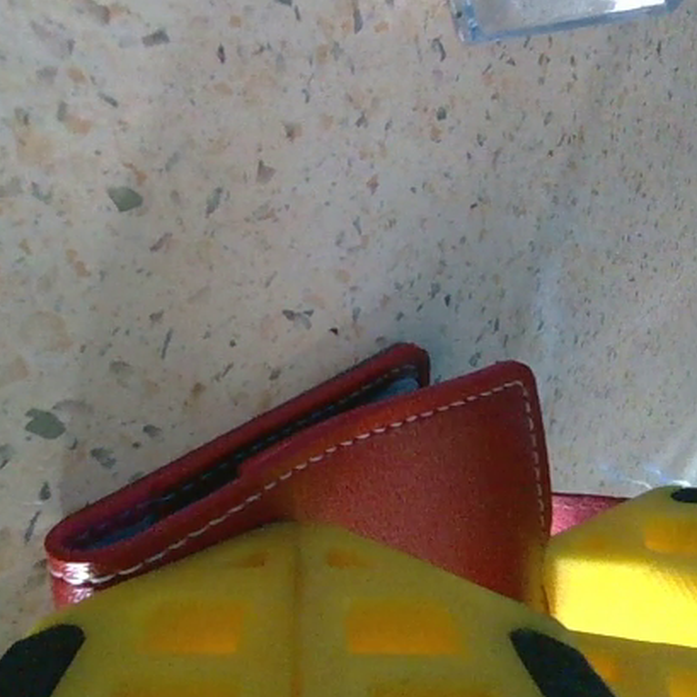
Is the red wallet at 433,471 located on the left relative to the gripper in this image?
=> no
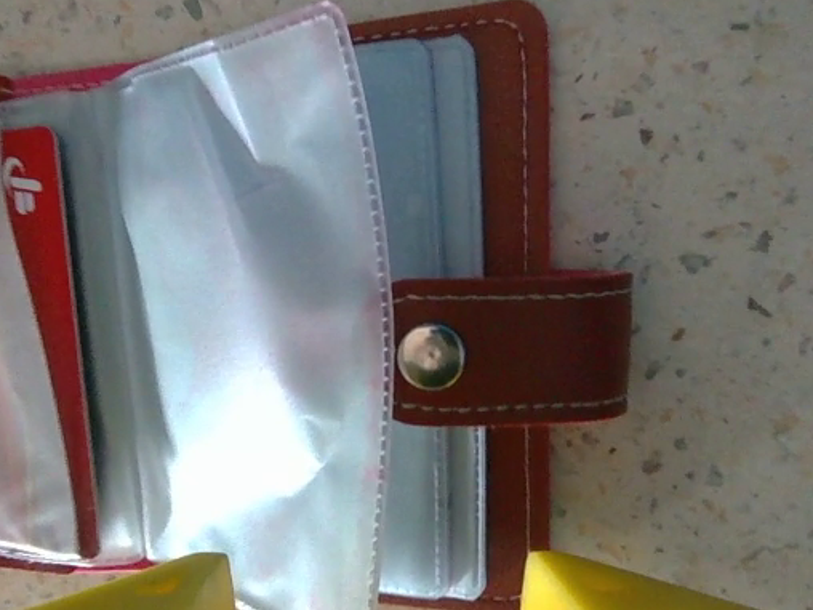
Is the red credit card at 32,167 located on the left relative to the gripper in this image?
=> yes
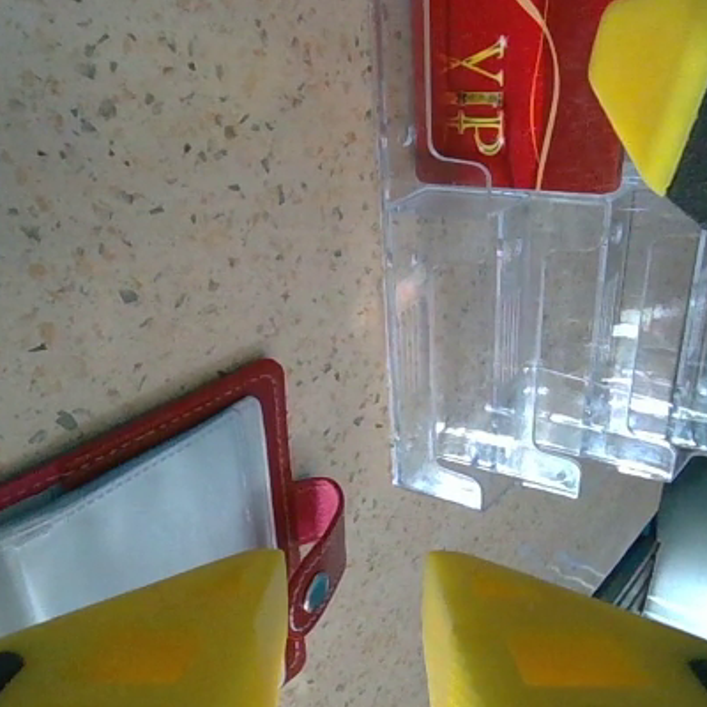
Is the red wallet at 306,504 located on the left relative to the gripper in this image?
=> yes
